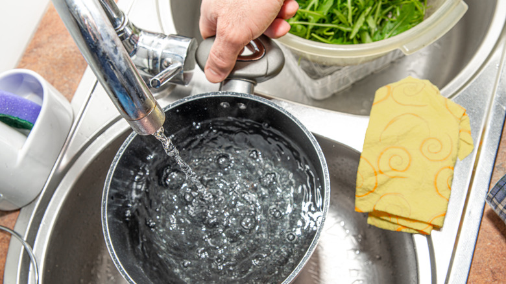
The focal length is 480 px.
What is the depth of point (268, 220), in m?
0.423
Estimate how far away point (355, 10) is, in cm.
50.4
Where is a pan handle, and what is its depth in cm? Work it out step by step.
Pixel: (250, 62)
Endpoints: (195, 55), (284, 63)
Apparent size = sqrt((284 - 195)^2 + (63 - 55)^2) = 89 px
Physical size ≈ 7.8 cm
Distance from the camera = focal length * physical size / apparent size = 480 * 7.8 / 89 = 42.1 cm
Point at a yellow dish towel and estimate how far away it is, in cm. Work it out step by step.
Pixel: (410, 156)
Endpoints: (395, 230), (425, 80)
Apparent size = sqrt((425 - 395)^2 + (230 - 80)^2) = 153 px
Physical size ≈ 13.9 cm
Distance from the camera = focal length * physical size / apparent size = 480 * 13.9 / 153 = 43.6 cm
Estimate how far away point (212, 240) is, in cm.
42.4
